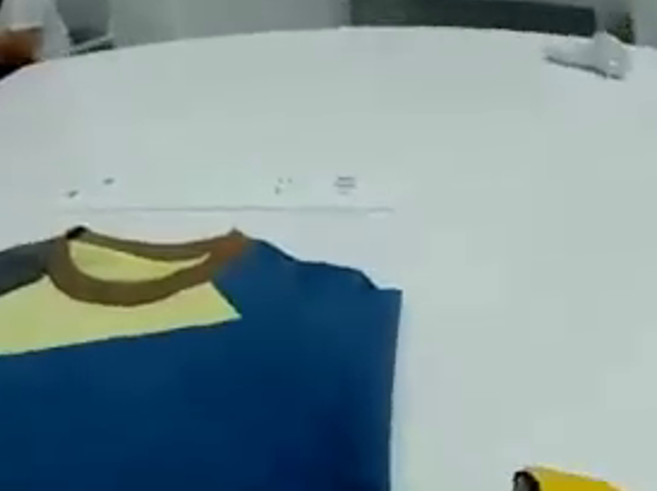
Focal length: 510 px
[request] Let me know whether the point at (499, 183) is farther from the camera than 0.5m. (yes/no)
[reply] No.
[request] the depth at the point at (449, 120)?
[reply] Approximately 0.482m.
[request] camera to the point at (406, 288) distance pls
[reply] Approximately 0.286m.
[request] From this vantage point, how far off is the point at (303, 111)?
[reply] Approximately 0.518m.
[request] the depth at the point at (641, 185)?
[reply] Approximately 0.373m.
